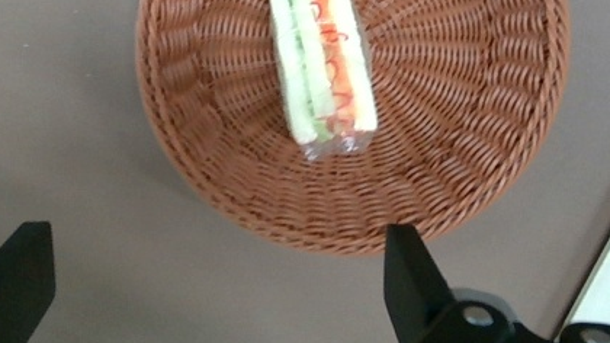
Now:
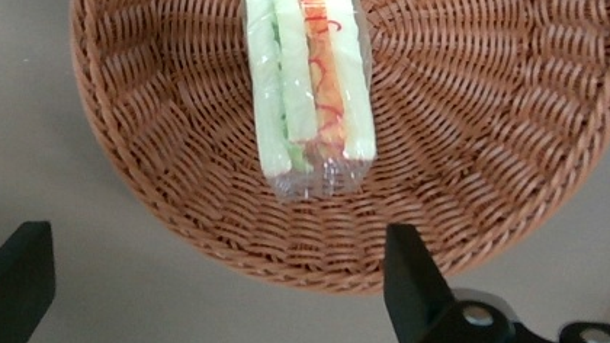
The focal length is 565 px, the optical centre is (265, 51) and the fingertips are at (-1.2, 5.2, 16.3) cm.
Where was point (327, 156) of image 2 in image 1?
[341, 130]
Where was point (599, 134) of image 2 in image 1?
[543, 119]
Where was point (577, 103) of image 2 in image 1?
[526, 97]
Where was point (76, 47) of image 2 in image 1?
[140, 59]
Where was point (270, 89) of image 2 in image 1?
[298, 83]
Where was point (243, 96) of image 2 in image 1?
[267, 99]
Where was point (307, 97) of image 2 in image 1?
[326, 86]
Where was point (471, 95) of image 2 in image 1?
[446, 94]
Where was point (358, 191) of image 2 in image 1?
[359, 175]
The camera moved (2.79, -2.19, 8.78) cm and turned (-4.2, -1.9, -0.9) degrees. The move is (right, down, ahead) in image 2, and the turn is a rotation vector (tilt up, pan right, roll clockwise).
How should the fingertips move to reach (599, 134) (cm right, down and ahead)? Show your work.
In image 1: (543, 119)
Lens distortion: small
Corrected for the turn = (543, 119) rotated by (4.2, 1.9, 0.9) degrees = (564, 83)
Parallax in y = 83 - 134 = -51 px
Pixels from centre = 83 - 51 = 32 px
Depth = (focal length * move down - pixels from centre * move ahead) / parallax = (565 * (-2.19) - 32 * 8.78) / (-51) = (-1237.35 - 280.96) / (-51) = -1518.31 / (-51) = 29.8 cm
Right of the camera ~ 17.8 cm
Down from the camera ~ 4.4 cm
From the fingertips = (right, down, depth) - fingertips = (17.8, 4.4, 29.8) - (-1.2, 5.2, 16.3) = (19.0, -0.8, 13.5) cm
Between the fingers? no
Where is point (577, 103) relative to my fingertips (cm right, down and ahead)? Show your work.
In image 1: (526, 97)
Lens distortion: small
Corrected for the turn = (526, 97) rotated by (4.2, 1.9, 0.9) degrees = (548, 60)
Parallax in y = 60 - 103 = -43 px
Pixels from centre = 60 - 51 = 9 px
Depth = (focal length * move down - pixels from centre * move ahead) / parallax = (565 * (-2.19) - 9 * 8.78) / (-43) = (-1237.35 - 79.02) / (-43) = -1316.37 / (-43) = 30.6 cm
Right of the camera ~ 17.0 cm
Down from the camera ~ 2.9 cm
From the fingertips = (right, down, depth) - fingertips = (17.0, 2.9, 30.6) - (-1.2, 5.2, 16.3) = (18.2, -2.3, 14.3) cm
Between the fingers? no
